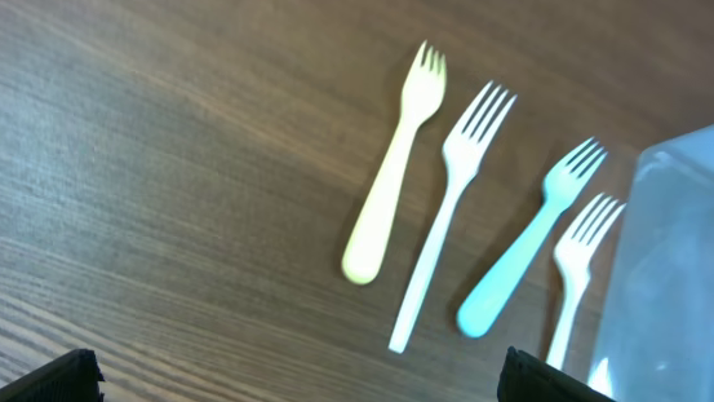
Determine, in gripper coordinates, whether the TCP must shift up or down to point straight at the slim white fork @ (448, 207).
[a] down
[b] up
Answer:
a
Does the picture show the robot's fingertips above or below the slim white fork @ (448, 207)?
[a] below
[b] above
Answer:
a
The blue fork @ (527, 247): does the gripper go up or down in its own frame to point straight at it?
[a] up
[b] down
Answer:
b
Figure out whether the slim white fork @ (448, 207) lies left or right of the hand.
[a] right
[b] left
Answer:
a
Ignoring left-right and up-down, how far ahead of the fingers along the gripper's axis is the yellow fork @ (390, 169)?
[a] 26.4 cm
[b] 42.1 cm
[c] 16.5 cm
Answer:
c
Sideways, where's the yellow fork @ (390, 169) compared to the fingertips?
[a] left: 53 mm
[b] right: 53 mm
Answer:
b
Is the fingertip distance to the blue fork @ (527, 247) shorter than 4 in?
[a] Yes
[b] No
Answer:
b
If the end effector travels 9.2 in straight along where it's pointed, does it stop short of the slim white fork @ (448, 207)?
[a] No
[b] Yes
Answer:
a
